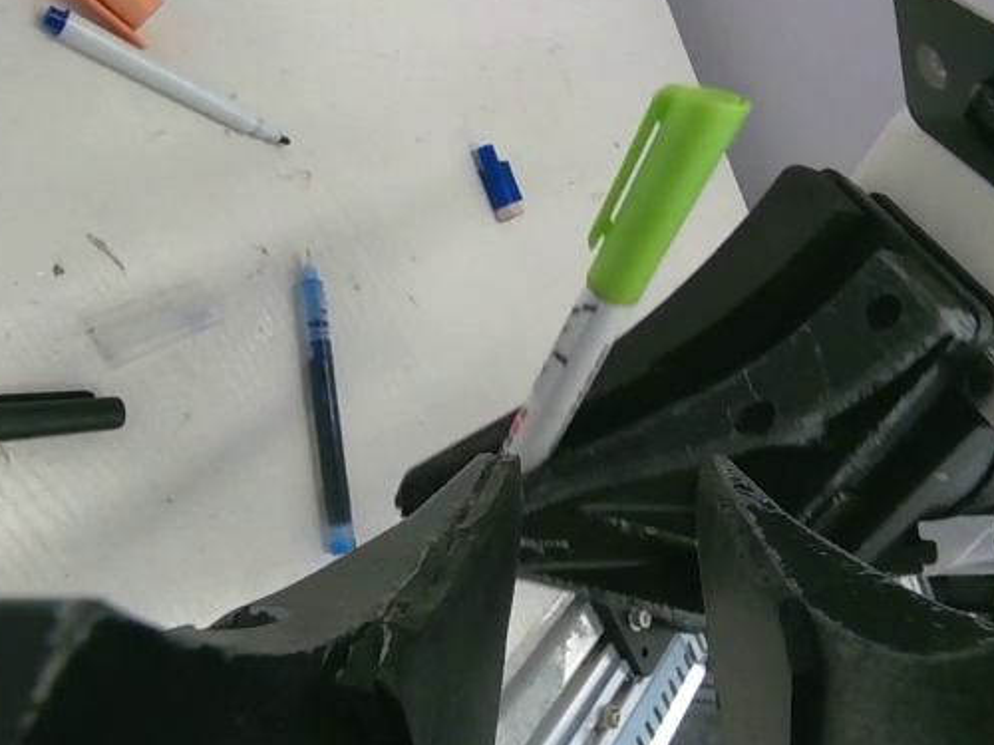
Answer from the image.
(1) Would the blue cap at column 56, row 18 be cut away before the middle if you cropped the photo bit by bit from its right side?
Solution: no
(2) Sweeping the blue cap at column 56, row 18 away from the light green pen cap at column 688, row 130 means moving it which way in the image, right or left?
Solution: left
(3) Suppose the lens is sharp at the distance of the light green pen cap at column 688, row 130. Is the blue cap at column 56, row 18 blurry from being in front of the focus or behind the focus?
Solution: behind the focus
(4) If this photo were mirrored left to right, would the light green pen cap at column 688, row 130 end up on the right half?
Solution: no
